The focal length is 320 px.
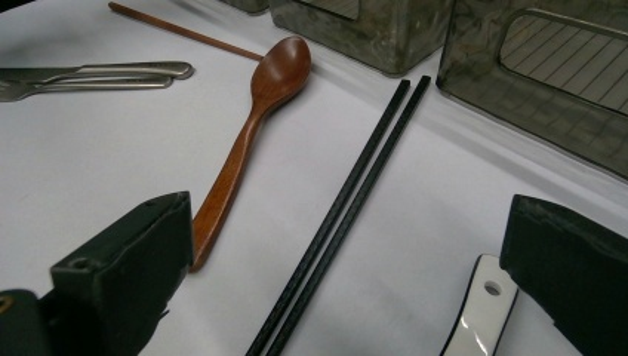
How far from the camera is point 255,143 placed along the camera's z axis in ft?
0.676

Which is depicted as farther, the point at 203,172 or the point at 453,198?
the point at 203,172

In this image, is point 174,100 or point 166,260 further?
point 174,100

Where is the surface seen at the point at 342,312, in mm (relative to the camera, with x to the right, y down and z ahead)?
(12, 56, 134)

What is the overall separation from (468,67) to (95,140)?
9.96 inches

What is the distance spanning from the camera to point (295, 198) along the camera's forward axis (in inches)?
6.87

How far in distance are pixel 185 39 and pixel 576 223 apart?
0.334m

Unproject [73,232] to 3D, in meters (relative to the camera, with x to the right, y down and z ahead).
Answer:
(-0.136, 0.031, 0.181)

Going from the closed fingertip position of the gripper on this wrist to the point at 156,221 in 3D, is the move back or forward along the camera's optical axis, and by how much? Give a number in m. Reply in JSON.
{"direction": "back", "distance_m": 0.044}

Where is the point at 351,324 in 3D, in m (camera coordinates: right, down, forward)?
(0.016, 0.060, 0.131)

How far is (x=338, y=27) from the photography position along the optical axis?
9.30 inches

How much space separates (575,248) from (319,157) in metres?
0.136

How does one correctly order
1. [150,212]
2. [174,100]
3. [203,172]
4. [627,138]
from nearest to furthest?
1. [150,212]
2. [627,138]
3. [203,172]
4. [174,100]

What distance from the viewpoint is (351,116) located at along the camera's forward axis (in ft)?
0.684

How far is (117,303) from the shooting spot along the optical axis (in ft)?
0.185

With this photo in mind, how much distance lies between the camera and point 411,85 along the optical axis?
220mm

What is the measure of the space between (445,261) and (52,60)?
1.309 feet

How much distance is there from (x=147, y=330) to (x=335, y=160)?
13.6 cm

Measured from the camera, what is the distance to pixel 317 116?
0.699 feet

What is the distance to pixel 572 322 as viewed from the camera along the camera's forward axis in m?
0.069

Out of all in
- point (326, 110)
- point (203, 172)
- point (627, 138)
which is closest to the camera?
point (627, 138)

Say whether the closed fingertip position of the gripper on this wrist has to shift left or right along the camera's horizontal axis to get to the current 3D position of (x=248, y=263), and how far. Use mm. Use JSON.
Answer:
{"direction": "left", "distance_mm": 40}

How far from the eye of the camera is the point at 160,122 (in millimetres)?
233

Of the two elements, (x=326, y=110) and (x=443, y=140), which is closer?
(x=443, y=140)

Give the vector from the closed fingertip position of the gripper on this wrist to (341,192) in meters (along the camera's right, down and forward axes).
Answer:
(0.006, 0.001, 0.058)

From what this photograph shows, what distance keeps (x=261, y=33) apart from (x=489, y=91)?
20.5 cm

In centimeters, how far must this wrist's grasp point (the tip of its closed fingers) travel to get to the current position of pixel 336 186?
6.3
